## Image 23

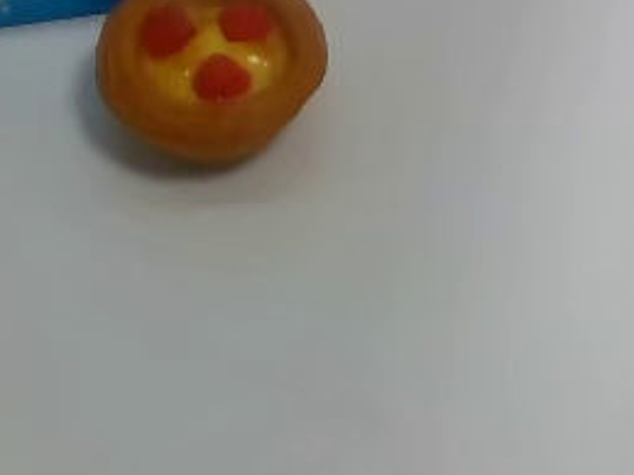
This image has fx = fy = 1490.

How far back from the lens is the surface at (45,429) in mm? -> 416
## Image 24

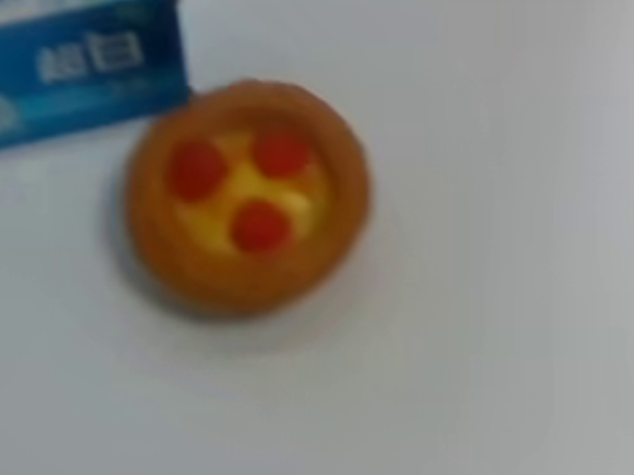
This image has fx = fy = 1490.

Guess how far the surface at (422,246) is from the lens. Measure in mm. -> 454
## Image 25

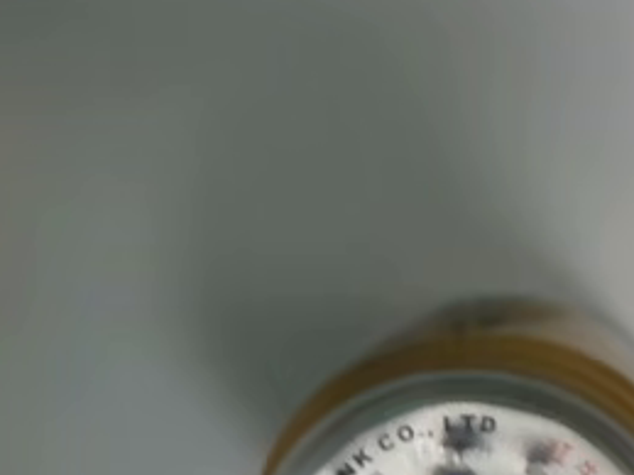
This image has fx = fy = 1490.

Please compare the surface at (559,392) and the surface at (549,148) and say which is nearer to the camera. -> surface at (559,392)
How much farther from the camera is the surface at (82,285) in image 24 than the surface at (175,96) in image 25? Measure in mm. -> 172
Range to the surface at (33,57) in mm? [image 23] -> 515
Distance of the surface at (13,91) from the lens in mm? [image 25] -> 279
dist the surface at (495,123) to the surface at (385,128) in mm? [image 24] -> 35
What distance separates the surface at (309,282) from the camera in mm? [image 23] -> 456
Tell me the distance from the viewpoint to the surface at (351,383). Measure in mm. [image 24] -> 428
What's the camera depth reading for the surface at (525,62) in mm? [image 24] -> 493
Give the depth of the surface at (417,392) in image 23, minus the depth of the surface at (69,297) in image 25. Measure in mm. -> 155
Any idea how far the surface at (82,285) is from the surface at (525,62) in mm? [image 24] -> 162
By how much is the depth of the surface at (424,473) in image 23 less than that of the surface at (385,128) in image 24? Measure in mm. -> 66
